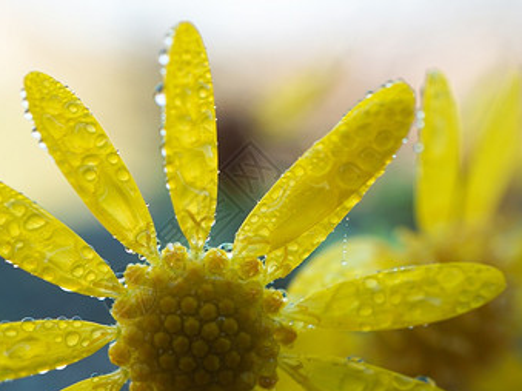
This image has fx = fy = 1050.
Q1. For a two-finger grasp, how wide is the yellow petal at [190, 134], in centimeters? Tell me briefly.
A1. 0.4 cm wide.

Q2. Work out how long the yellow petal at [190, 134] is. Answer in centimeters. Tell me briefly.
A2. Somewhere around 1.5 cm.

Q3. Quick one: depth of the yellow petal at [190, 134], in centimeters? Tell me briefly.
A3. It's roughly 7.1 cm from the lens.

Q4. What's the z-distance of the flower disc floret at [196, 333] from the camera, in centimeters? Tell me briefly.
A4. 7.2 cm from the camera.

